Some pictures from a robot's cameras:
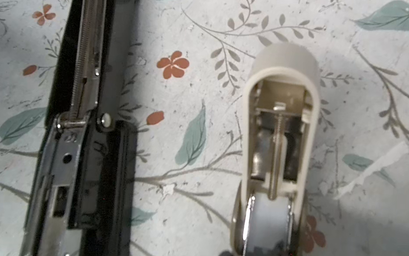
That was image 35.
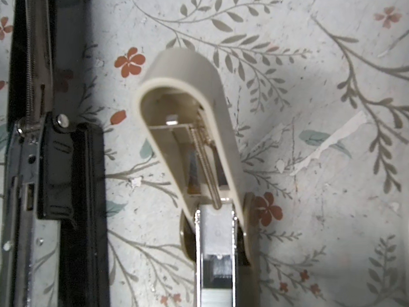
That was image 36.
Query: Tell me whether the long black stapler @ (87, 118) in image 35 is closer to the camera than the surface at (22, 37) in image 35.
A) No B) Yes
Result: B
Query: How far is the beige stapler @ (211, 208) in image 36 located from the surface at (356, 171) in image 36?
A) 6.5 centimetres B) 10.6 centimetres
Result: A
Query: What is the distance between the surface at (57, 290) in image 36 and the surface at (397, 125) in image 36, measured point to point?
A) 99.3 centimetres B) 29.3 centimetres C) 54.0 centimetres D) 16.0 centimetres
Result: D
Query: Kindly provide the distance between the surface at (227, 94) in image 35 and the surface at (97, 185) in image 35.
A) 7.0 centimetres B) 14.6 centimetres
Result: A
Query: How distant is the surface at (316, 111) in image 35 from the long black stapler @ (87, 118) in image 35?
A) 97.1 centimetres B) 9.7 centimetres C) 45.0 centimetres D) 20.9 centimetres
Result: B
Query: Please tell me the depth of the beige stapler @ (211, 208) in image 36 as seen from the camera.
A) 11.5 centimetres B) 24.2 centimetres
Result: A
